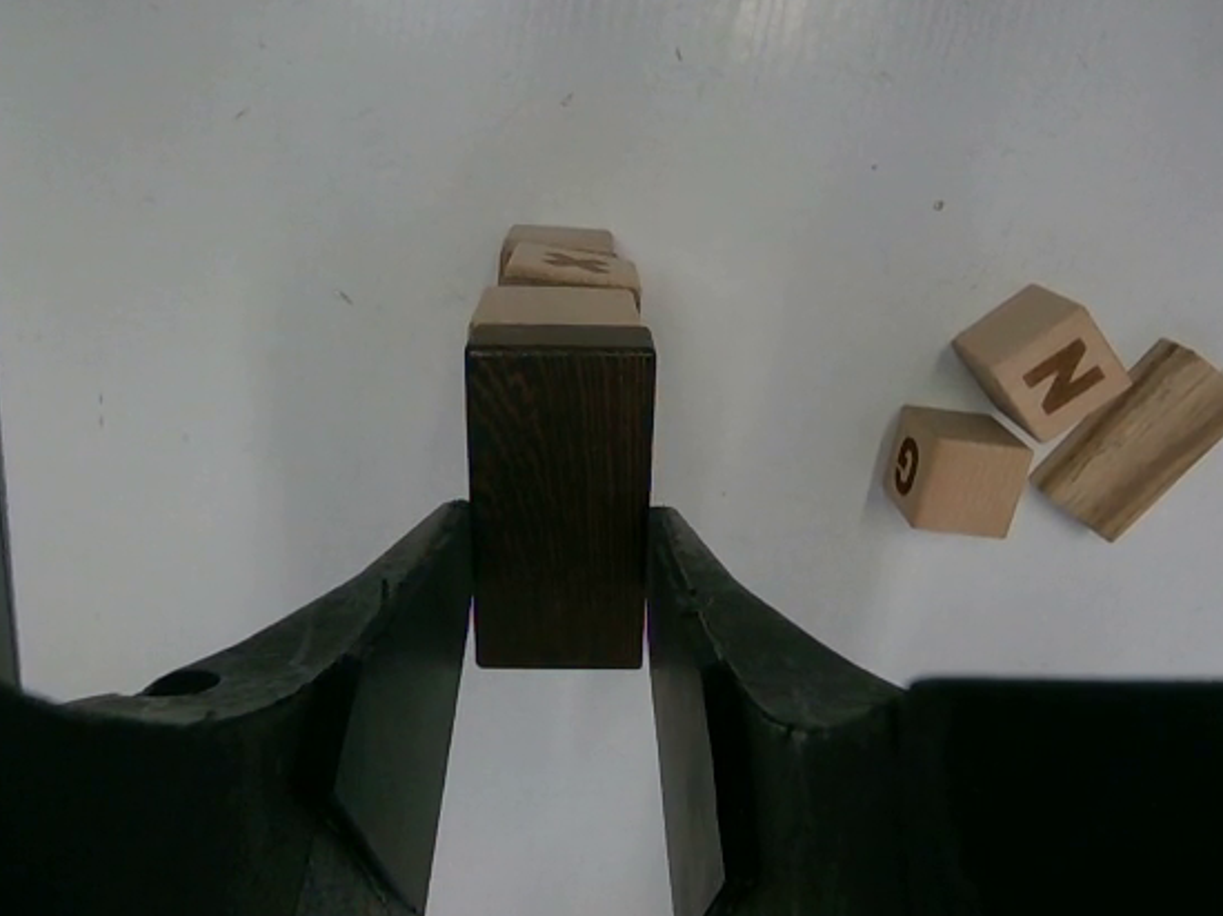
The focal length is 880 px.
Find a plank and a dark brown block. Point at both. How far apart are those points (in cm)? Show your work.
Plank: pixel (1146, 436), depth ≈ 26.5 cm
Dark brown block: pixel (561, 470), depth ≈ 14.2 cm
Offset in the image plane ≈ 17.5 cm
Depth offset = 26.5 − 14.2 = 12.3 cm
Distance = √(offset in the image plane² + depth offset²) = √(17.5² + 12.3²) = 21.4 cm
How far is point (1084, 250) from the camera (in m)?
0.26
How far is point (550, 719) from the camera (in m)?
0.32
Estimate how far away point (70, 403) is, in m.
0.28
